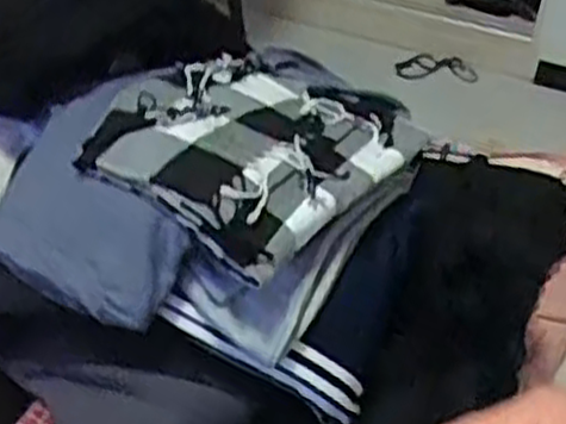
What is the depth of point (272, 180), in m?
0.913
